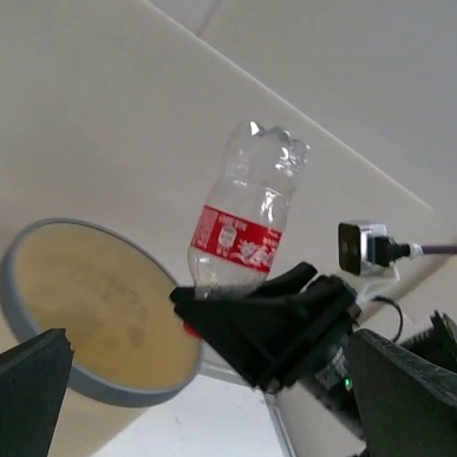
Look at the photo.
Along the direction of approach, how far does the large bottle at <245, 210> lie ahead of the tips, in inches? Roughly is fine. 7
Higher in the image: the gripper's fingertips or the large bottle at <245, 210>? the large bottle at <245, 210>
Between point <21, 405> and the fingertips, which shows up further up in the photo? the fingertips
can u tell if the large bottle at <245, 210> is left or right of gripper right
